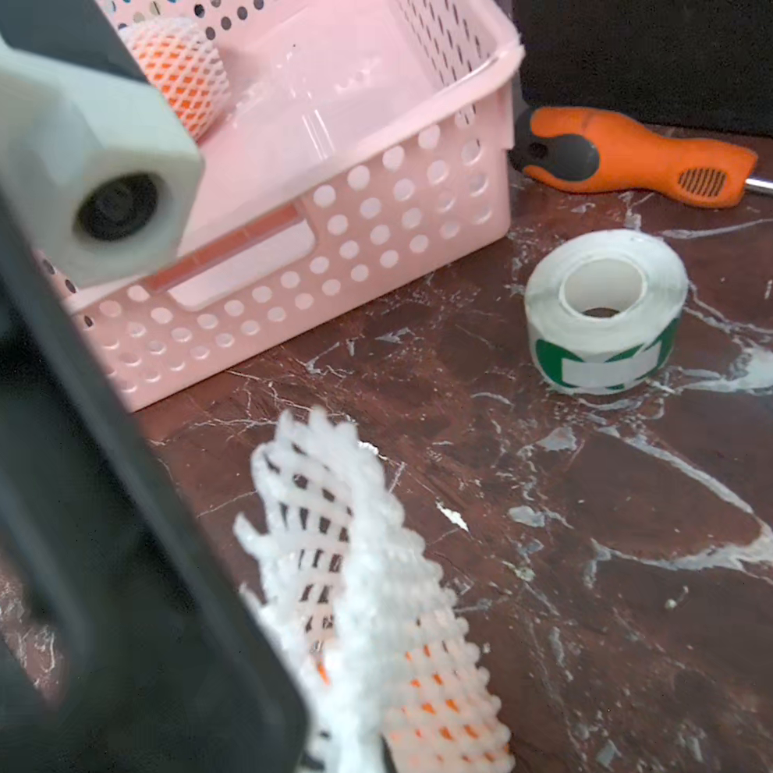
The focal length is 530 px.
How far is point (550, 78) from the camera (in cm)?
25.9
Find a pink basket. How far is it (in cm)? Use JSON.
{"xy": [354, 183], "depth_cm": 20.2}
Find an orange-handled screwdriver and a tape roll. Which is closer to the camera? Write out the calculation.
Orange-handled screwdriver: pixel (578, 147), depth: about 23.1 cm
Tape roll: pixel (604, 294), depth: about 20.0 cm
Comparison: 20.0 < 23.1
Answer: tape roll
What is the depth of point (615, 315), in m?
0.200
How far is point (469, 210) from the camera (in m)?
0.230
